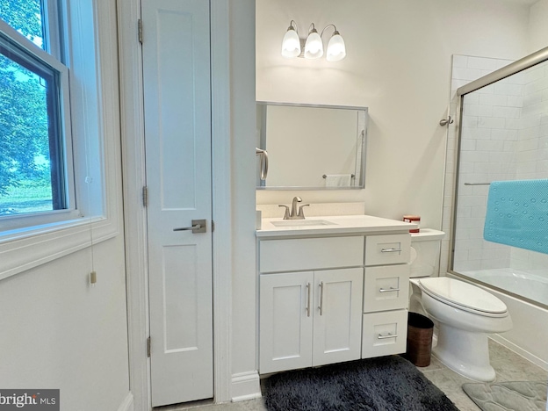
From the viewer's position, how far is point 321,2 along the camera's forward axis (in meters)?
1.90

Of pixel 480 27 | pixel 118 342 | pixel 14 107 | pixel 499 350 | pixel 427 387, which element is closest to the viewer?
pixel 14 107

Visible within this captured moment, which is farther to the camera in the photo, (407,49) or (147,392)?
(407,49)

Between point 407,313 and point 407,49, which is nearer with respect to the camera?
point 407,313

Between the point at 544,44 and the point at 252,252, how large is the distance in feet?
9.50

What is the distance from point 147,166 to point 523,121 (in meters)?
2.87

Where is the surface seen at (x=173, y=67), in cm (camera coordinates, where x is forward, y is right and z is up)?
(122, -46, 63)

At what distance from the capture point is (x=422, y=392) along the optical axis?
4.67 ft

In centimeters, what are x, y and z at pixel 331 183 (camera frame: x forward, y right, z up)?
(203, 43, 17)

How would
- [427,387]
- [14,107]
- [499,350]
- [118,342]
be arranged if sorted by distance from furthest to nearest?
[499,350] > [427,387] > [118,342] > [14,107]

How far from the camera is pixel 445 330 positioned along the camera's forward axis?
68.1 inches

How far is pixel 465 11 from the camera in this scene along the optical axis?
217 centimetres

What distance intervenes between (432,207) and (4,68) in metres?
2.60

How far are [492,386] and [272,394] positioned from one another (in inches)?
47.9

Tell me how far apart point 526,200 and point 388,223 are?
95 centimetres

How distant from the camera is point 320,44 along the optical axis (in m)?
1.85

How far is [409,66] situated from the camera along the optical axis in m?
2.12

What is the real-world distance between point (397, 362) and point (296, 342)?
2.39 feet

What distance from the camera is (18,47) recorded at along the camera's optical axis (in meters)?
0.75

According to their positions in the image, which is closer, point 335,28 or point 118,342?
point 118,342

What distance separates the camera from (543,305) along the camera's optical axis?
171 cm

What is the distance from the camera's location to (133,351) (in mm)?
1252

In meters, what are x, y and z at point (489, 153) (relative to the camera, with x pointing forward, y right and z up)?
(2.26, 1.81, 0.44)
